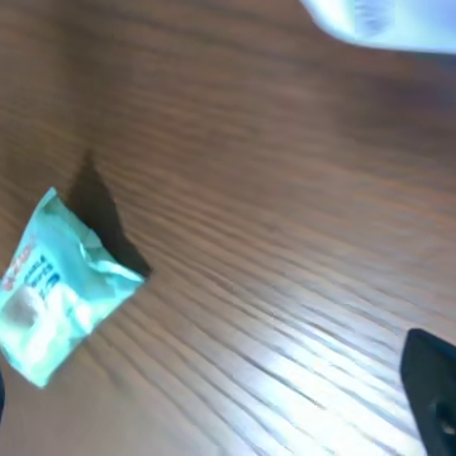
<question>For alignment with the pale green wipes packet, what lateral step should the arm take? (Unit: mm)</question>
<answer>left by 65</answer>
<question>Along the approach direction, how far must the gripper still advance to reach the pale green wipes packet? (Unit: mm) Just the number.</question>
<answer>108</answer>
